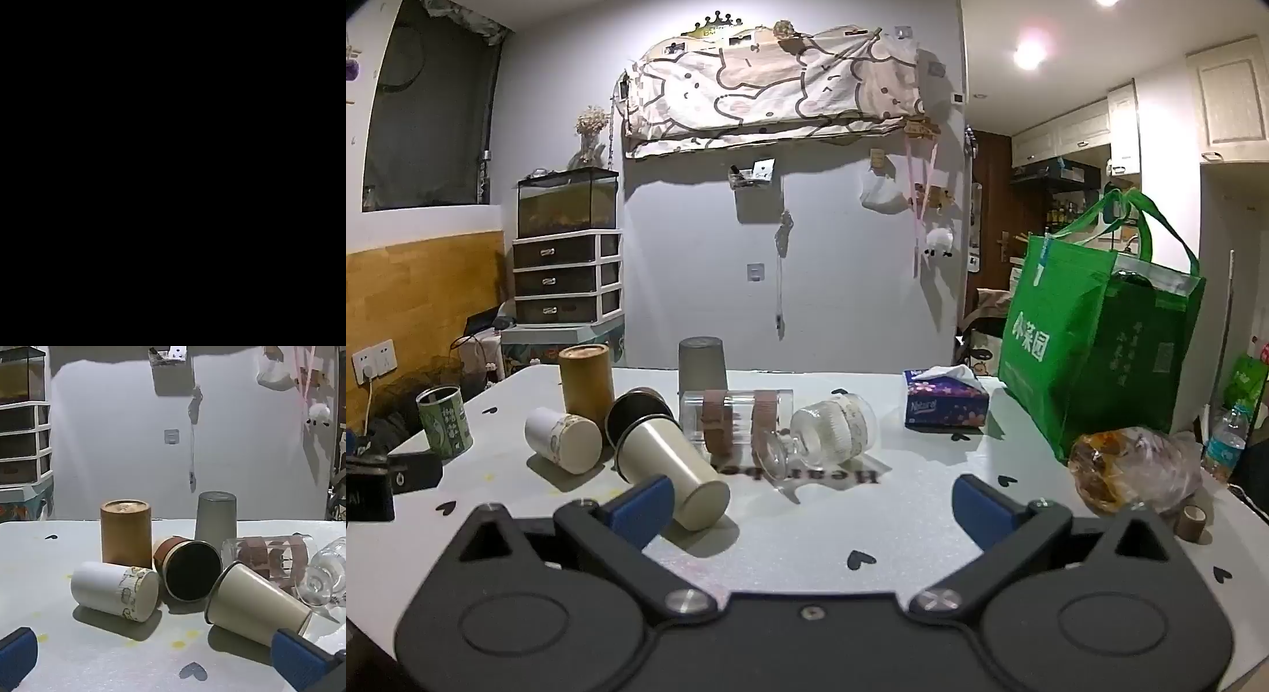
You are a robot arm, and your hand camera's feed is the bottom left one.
- Measure the width of the white cup near (x=114, y=591) from the image.
1) 1 cm
2) 3 cm
3) 2 cm
4) 6 cm
- 4) 6 cm
- Not the length, the width: how wide is the beige cup near (x=257, y=605)?
1) 3 cm
2) 6 cm
- 2) 6 cm
- So how far away from us is the tall brown canister near (x=125, y=532) in this picture?
1) 25 cm
2) 44 cm
3) 78 cm
4) 14 cm
- 2) 44 cm
